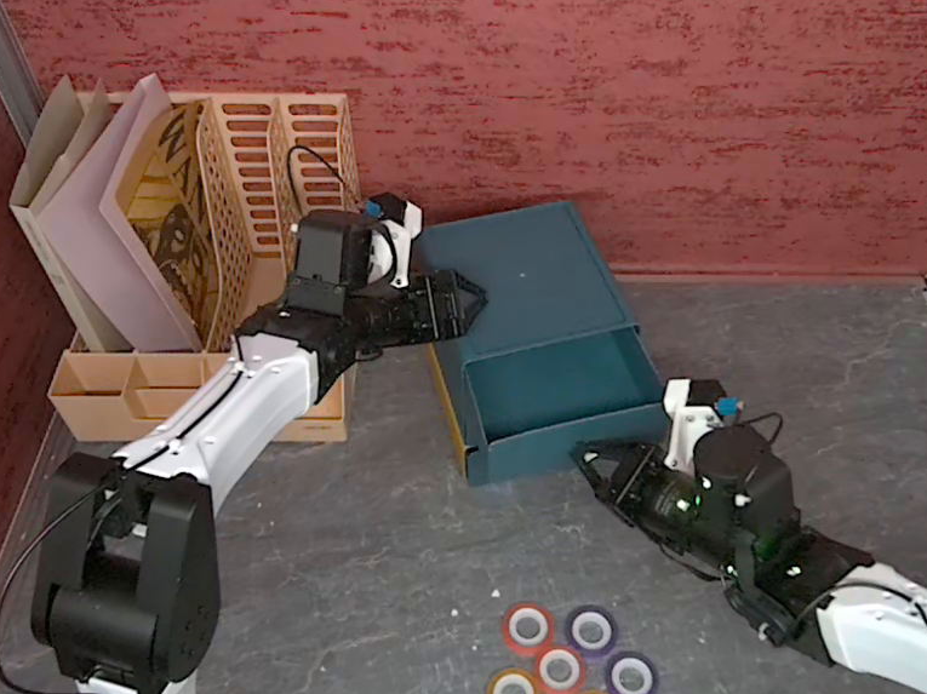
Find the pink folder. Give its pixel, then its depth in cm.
(127, 313), 99.8 cm
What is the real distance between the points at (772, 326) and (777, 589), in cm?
60.7
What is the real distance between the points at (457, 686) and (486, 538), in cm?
17.3
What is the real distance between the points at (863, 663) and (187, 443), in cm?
47.0
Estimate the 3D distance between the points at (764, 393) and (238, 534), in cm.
66.8
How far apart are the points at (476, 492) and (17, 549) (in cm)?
53.8
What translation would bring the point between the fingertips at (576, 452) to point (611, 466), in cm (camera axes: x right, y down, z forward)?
2.9, 1.0, -2.9
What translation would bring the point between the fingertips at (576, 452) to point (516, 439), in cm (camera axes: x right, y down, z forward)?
-5.7, -1.5, -3.0
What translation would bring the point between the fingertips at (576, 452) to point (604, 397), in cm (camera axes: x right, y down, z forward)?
3.7, -4.9, 8.1
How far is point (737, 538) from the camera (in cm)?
65.1
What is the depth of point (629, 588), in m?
0.95
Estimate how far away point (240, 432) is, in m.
0.59
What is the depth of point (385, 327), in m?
0.81
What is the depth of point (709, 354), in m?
1.16
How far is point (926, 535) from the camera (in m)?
0.99
